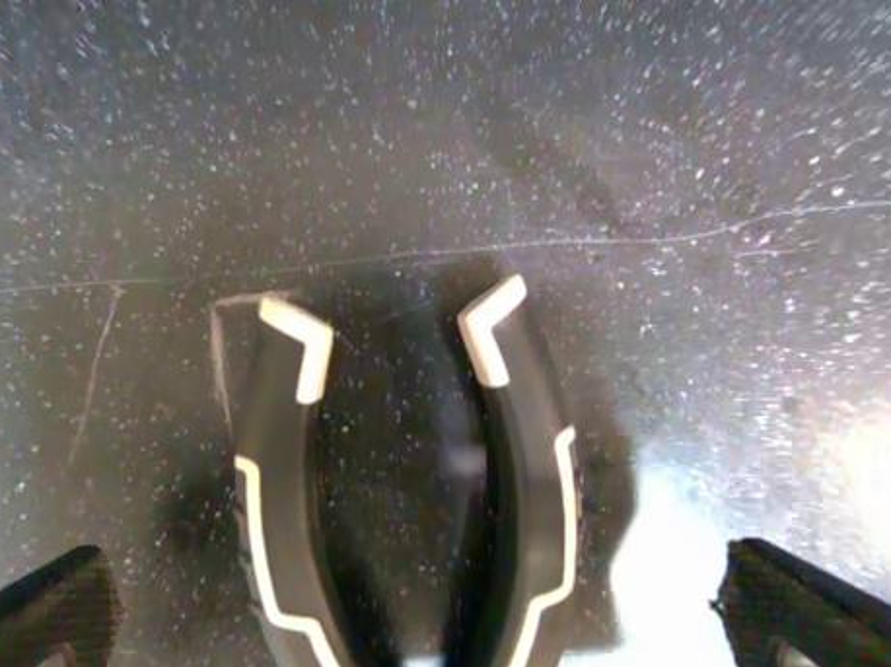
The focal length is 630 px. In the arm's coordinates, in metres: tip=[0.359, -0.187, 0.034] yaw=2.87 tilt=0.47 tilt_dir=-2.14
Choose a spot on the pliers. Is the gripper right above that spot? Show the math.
Pliers: pixel (316, 650)
Where the gripper would land: (397, 547)
Error right in the picture ~ -0.014 m
Error up in the picture ~ -0.011 m
Picture right, in the arm's axes = (cos(yaw), sin(yaw)) = (cos(2.87), sin(2.87)) = (-0.963, 0.268)
Picture up, in the arm's axes = (-sin(yaw), cos(yaw)) = (-0.268, -0.963)
Move = error right * picture right + error up * picture up = -0.014 * (-0.963, 0.268) + (-0.011) * (-0.268, -0.963) = (0.016, 0.007) m
Goal = tip + move = (0.359, -0.187) + (0.016, 0.007) = (0.375, -0.180) m
Distance to move = sqrt(0.016**2 + 0.007**2) = 0.017 m
Lined up (within 0.02 m)? 0.017 < 0.02, so yes
